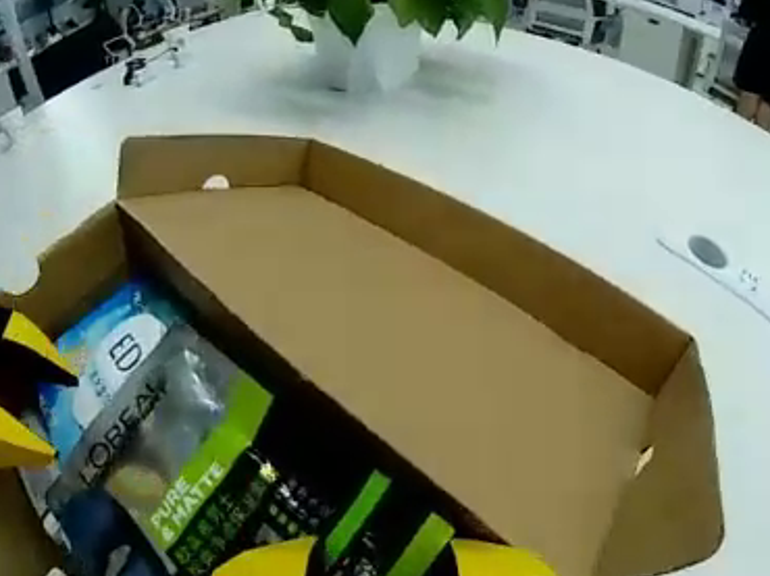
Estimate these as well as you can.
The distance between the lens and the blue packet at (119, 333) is 23cm.
